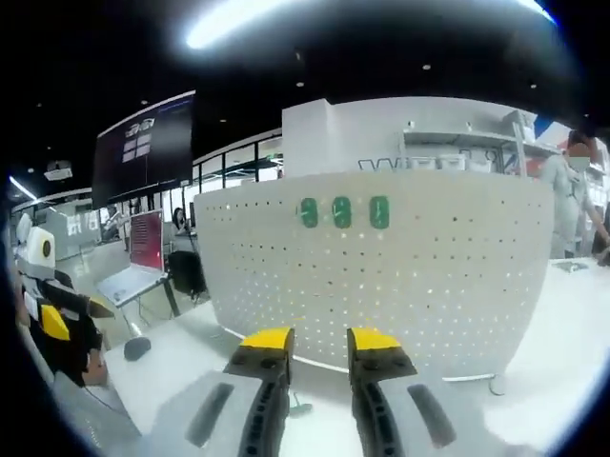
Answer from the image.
Prompt: Find the depth of the plate near column 410, row 286.
Response: 10.2 inches

Prompt: What depth would a depth sensor at the camera report for the spot at column 328, row 247?
Response: 11.8 inches

Prompt: Between the spot at column 295, row 285 and the spot at column 383, row 95, how much farther out is the latter?
Response: 76.8 inches

Prompt: Who's closer to the camera, the spot at column 376, row 129 or the spot at column 325, row 208?
Response: the spot at column 325, row 208

Prompt: Tell me the distance from the camera to the spot at column 243, row 173.
Response: 164.9 inches

Prompt: In this picture, how far from the camera is the spot at column 339, row 253?
Response: 11.6 inches

